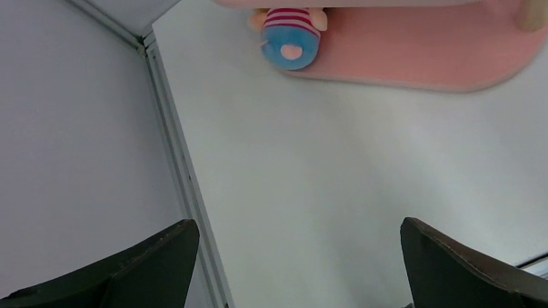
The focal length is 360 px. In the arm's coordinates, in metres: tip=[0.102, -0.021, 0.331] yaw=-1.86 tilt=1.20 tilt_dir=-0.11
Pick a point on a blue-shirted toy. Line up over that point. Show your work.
Blue-shirted toy: at (291, 35)
Where the gripper would land: (411, 267)
Offset right in the picture ≈ -0.115 m
Offset up in the picture ≈ 0.299 m
Picture right, in the arm's axes = (cos(yaw), sin(yaw)) = (cos(-1.86), sin(-1.86)) = (-0.285, -0.958)
Picture up, in the arm's axes = (-sin(yaw), cos(yaw)) = (0.958, -0.285)
Move = offset right × picture right + offset up × picture up = -0.115 × (-0.285, -0.958) + 0.299 × (0.958, -0.285) = (0.319, 0.025) m
Goal = tip + move = (0.102, -0.021) + (0.319, 0.025) = (0.421, 0.004) m
Length of the move = √(0.319² + 0.025²) = 0.320 m
Lined up already (within 0.02 m)? 0.320 ≥ 0.02, so no
